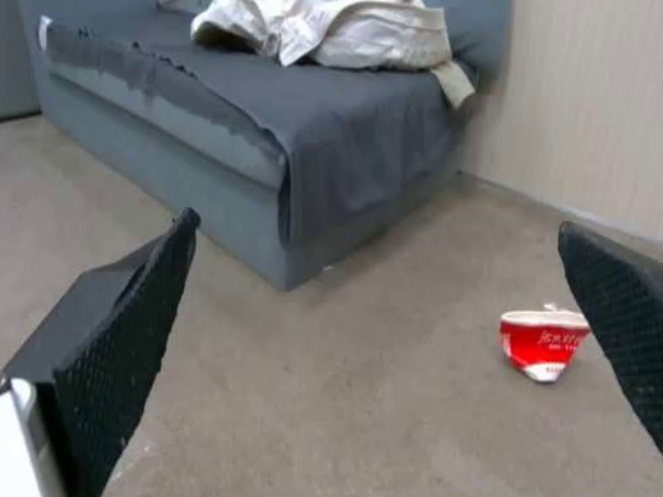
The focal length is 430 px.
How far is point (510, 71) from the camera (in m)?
1.195
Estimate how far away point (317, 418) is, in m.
0.631
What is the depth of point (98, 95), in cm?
121.4
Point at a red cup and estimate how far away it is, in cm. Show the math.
Position in the image: (542, 340)
Endpoints: (506, 313), (571, 356)
Span in pixels = √((571 - 506)² + (356 - 313)²) = 78 px
Physical span ≈ 12.3 cm
Depth = focal length × physical span / span in pixels = 430 × 12.3 / 78 = 67.8 cm
